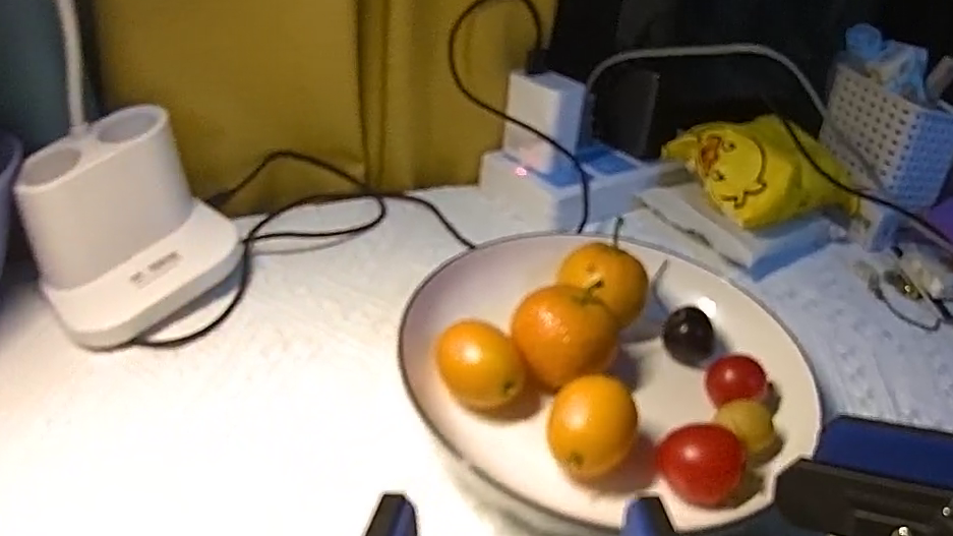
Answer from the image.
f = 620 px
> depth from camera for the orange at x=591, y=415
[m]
0.214 metres
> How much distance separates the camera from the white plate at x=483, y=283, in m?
0.288 metres
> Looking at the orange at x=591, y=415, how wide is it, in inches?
1.3 inches
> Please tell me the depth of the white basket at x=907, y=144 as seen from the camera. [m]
0.397 metres
